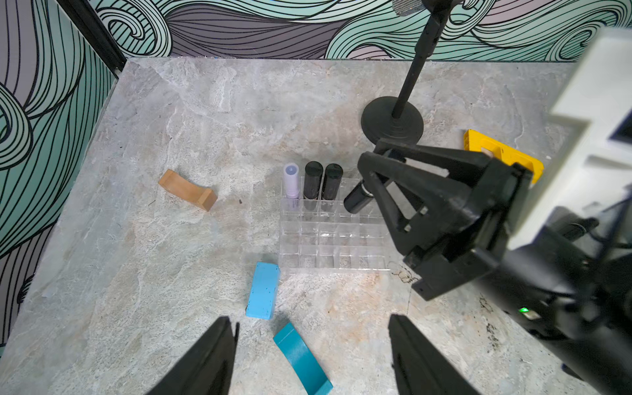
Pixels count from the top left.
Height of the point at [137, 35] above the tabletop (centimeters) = 2.3
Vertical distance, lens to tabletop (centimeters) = 30.6
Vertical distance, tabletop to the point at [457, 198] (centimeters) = 19.1
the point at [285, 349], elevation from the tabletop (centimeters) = 1.8
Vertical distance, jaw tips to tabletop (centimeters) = 19.9
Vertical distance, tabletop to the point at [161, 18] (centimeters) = 5.1
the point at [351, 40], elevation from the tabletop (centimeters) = 2.0
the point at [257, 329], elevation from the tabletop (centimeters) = 0.0
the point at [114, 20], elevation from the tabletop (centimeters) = 4.6
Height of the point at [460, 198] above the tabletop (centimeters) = 19.2
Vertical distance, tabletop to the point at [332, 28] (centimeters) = 4.2
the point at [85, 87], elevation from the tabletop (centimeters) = 0.0
